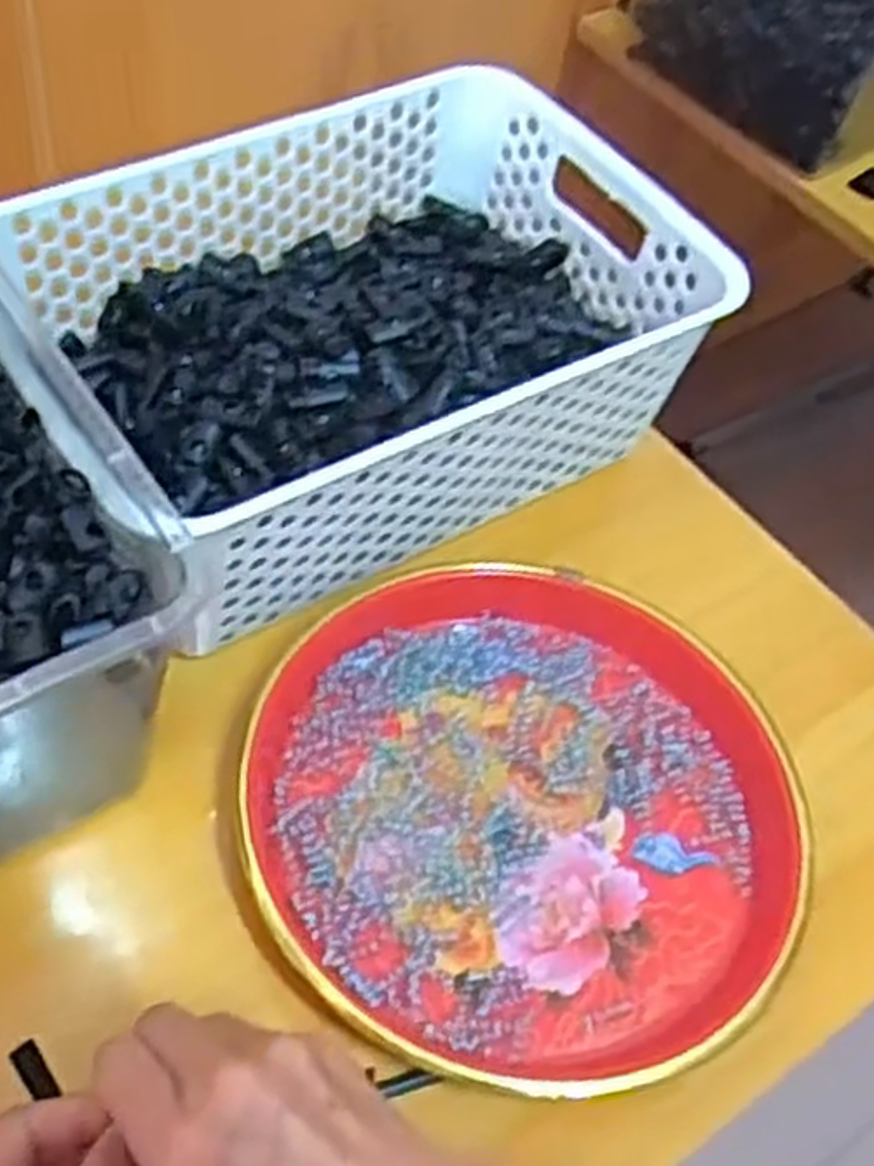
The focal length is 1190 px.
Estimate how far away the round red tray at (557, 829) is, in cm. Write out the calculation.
Edge pixels: (237, 829), (809, 829)
Physical size ≈ 22.9 cm
Apparent size = 809 − 237 = 572 px
Depth = focal length × physical size / apparent size = 1190 × 22.9 / 572 = 47.6 cm
